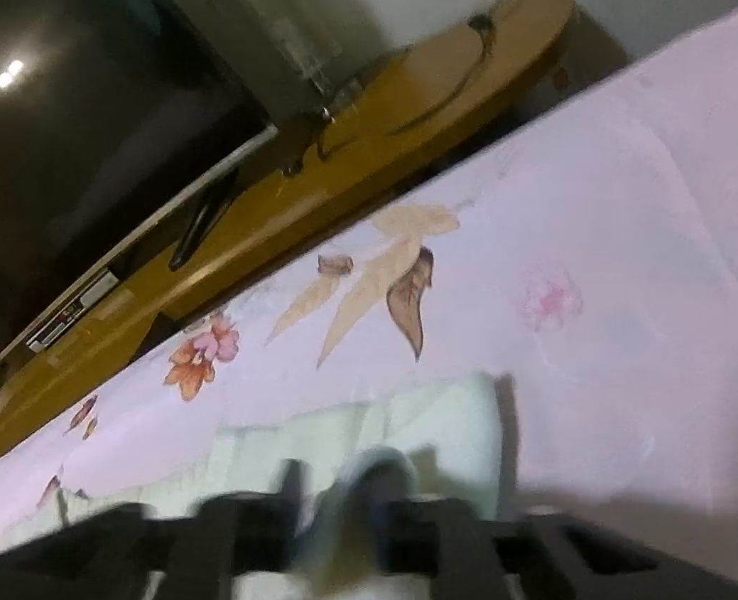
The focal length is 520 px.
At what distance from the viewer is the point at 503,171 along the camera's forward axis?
0.892 feet

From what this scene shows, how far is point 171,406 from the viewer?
29.2 centimetres

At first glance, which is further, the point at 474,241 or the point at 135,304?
the point at 135,304

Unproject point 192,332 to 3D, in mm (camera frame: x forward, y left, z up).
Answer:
(345, 120, -21)

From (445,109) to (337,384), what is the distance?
45.5cm

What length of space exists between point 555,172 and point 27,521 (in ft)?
1.322

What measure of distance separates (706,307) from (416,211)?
0.560ft

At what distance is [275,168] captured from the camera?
0.757 m

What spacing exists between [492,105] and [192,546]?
57.4 cm

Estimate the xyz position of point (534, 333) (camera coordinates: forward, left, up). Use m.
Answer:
(0.187, -0.061, -0.012)

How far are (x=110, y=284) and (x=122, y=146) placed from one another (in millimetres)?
262

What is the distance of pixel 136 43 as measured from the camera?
23.44 inches

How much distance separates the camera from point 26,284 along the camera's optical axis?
2.595 ft

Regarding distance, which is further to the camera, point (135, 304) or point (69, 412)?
point (135, 304)

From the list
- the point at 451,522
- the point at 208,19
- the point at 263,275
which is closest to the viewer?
the point at 451,522

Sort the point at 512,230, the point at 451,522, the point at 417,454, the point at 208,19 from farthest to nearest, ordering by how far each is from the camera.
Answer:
the point at 208,19 → the point at 512,230 → the point at 417,454 → the point at 451,522

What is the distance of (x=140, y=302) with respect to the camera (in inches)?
28.26

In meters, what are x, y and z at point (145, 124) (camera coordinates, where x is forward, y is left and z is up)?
(0.669, 0.312, 0.256)

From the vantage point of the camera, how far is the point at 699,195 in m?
0.184

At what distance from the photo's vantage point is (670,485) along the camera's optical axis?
0.121 metres

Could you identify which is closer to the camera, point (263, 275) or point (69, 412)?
point (69, 412)

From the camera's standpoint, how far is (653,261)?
177mm

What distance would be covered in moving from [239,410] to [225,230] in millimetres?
490
